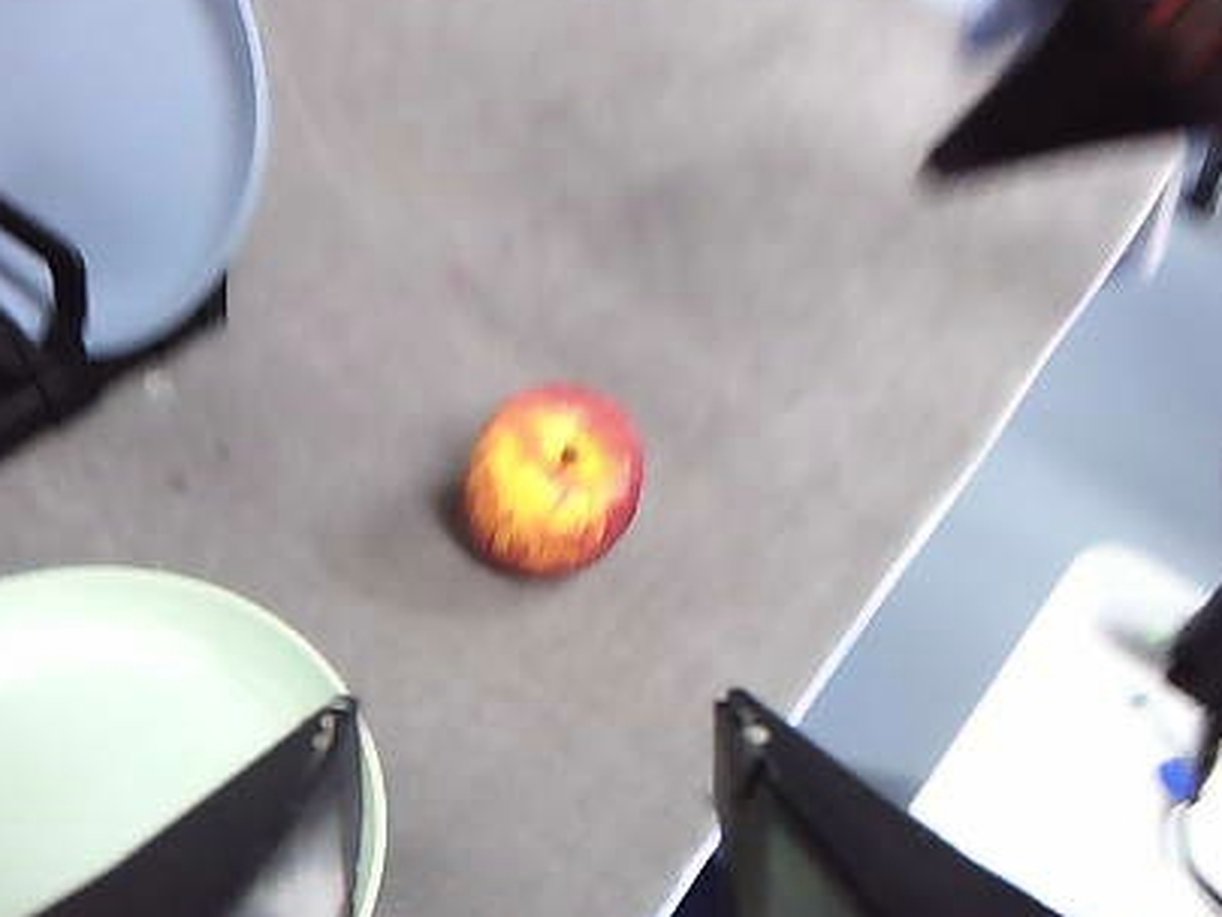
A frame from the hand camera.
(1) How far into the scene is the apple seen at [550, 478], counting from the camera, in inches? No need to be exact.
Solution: 20 inches
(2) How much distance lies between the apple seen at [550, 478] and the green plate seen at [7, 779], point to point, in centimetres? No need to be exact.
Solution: 22 centimetres
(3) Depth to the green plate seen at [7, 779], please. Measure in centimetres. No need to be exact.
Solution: 47 centimetres
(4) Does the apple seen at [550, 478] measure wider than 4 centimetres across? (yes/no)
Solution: yes
